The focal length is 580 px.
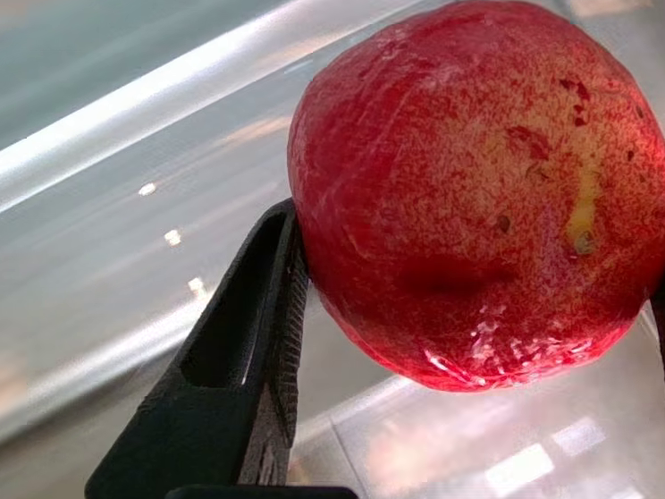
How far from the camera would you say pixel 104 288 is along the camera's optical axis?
0.266m

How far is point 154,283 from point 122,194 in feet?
0.132

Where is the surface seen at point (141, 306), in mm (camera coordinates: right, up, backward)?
(-81, -24, -266)

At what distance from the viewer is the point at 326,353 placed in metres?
0.298

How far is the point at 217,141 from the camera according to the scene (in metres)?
0.257

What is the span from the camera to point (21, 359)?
0.273 m

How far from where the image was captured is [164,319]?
26.5 centimetres

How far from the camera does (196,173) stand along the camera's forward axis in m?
0.259

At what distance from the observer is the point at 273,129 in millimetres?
255

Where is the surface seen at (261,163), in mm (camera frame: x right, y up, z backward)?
(-30, 37, -257)

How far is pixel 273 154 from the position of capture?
10.09 inches

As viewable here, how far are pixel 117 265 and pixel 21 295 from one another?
41mm

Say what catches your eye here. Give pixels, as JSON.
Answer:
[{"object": "fruit", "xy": [480, 188]}]

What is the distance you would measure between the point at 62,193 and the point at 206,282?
6.9 cm
